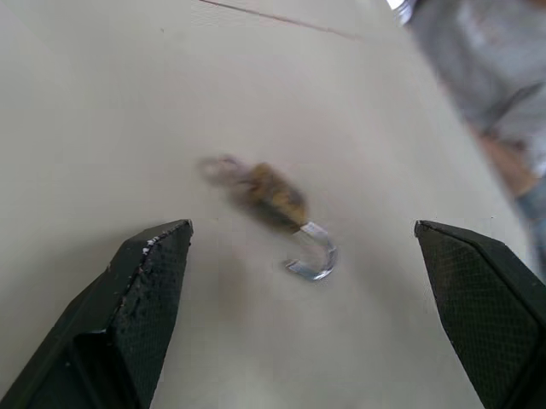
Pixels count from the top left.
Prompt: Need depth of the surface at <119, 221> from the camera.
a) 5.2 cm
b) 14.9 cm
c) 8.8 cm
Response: c

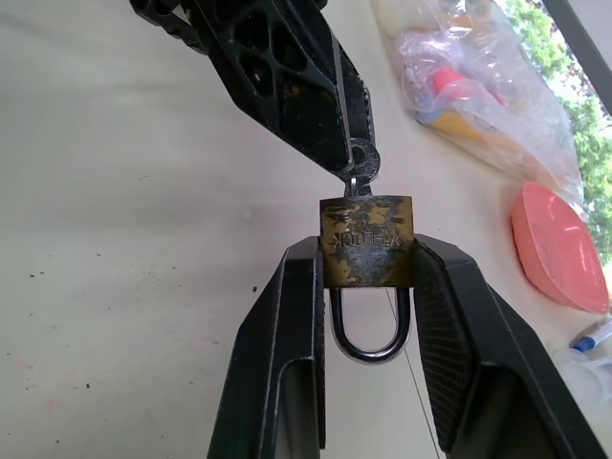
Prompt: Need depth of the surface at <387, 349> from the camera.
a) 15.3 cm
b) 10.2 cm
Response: b

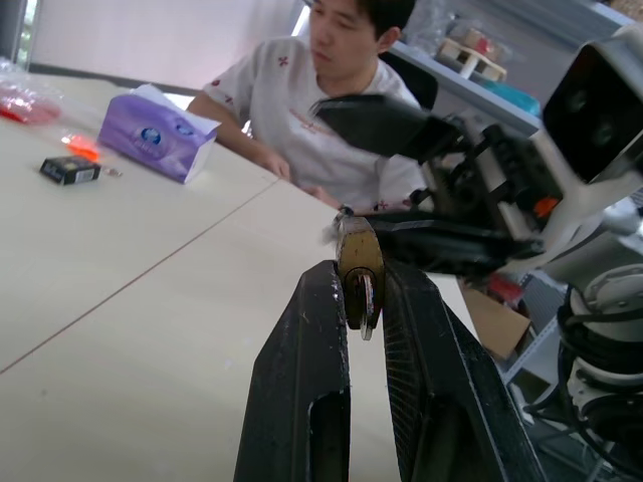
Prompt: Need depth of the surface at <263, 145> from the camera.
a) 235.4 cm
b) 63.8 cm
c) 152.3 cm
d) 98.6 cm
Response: d

